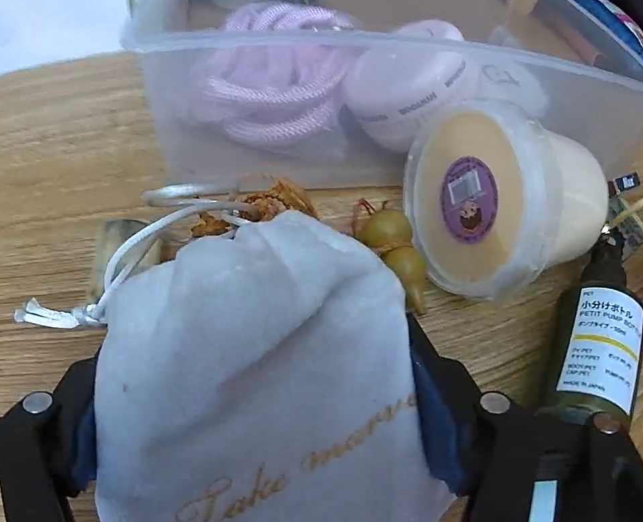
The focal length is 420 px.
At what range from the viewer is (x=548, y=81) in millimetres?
137

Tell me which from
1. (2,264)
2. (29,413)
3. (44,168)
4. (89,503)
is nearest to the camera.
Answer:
(29,413)

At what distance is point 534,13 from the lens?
0.236 meters

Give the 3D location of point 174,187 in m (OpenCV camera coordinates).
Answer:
(-0.058, -0.029, 0.155)

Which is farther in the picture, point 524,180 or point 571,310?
point 571,310

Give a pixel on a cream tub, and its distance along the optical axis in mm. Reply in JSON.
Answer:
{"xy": [504, 208], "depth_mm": 118}

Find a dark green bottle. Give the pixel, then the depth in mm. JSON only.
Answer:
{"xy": [598, 344], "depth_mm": 112}

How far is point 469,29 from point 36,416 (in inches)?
13.66

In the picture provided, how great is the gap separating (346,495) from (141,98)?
0.207 meters

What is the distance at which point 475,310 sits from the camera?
0.509ft

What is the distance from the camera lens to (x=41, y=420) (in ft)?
0.217

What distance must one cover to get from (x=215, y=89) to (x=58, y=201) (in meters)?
0.090

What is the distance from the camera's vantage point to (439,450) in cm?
8.1

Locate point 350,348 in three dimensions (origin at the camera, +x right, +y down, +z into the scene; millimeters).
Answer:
(7, 20, 94)

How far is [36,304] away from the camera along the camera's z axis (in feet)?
0.392

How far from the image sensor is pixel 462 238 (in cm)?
14.0

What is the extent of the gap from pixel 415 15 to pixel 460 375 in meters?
0.271

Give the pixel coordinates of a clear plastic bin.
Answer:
(404, 48)

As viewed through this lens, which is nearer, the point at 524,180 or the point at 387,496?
the point at 387,496

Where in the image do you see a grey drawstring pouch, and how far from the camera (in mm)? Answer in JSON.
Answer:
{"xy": [253, 419], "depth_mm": 83}

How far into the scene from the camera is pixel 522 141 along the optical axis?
0.108 meters

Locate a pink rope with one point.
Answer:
(268,87)
